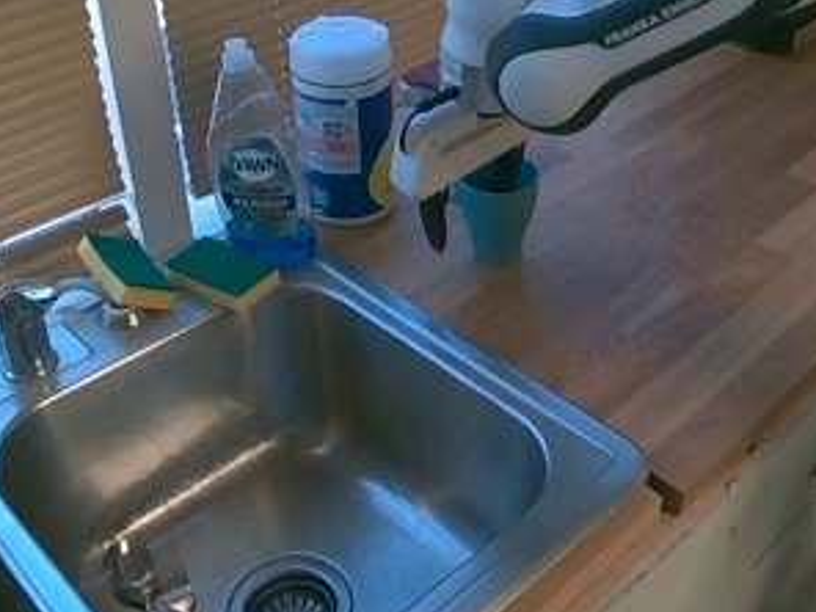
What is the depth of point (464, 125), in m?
0.99
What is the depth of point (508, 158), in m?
1.10
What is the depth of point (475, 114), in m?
1.00
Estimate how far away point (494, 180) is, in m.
1.13
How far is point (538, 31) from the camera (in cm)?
82.9
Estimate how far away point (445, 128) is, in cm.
97.7
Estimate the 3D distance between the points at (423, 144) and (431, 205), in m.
0.10
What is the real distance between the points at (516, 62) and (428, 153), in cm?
16.9
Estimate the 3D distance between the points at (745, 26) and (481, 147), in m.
0.33
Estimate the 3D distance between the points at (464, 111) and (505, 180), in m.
0.15
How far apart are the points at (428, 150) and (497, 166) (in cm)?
16.0
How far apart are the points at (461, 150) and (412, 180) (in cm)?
5.8
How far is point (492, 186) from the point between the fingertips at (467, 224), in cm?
4.8
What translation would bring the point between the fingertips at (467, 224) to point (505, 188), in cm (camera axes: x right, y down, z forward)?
3.9, -3.6, -0.3
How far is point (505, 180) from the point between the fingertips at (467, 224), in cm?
6.0
